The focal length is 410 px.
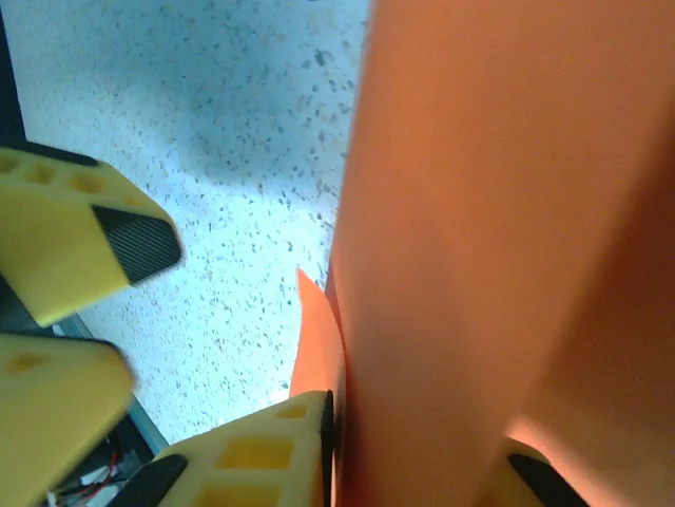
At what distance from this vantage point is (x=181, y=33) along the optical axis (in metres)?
0.171

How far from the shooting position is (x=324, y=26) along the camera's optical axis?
113 mm

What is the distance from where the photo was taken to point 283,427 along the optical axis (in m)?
0.072

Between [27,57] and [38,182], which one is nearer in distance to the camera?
[38,182]

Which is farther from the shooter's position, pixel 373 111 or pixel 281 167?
pixel 281 167

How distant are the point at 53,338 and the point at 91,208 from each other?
45mm

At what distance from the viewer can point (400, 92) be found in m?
0.095

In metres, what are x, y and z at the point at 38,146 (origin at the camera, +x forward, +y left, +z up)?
(0.126, 0.093, 0.034)

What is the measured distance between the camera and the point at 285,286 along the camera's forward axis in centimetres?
15.2

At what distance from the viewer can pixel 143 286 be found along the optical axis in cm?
27.4

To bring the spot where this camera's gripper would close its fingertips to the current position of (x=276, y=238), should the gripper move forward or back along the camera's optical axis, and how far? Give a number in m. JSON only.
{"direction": "forward", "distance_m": 0.057}

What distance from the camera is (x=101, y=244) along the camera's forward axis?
117 mm

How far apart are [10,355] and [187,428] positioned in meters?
0.220

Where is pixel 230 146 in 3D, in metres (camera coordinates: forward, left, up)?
(0.160, 0.042, 0.043)

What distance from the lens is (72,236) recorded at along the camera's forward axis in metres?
0.115

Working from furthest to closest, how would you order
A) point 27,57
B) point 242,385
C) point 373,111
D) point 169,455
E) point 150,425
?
point 27,57
point 150,425
point 242,385
point 373,111
point 169,455

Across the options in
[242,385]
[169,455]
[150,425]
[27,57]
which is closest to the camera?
[169,455]

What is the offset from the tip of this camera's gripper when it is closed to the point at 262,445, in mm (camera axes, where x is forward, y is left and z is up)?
(-23, 15, 3)

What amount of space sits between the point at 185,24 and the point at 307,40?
0.262 ft

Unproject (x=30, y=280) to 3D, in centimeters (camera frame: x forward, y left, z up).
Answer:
(12.3, 9.3, -0.7)

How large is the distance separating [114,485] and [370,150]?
440 mm

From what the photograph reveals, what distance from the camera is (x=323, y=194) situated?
0.416 ft

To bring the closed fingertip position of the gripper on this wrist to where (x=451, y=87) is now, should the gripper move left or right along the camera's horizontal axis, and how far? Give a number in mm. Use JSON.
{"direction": "right", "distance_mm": 22}

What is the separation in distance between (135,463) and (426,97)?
1.432 ft

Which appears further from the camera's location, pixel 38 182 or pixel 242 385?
pixel 242 385

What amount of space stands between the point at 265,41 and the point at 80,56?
219mm

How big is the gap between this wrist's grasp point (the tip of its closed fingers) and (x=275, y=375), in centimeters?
8.3
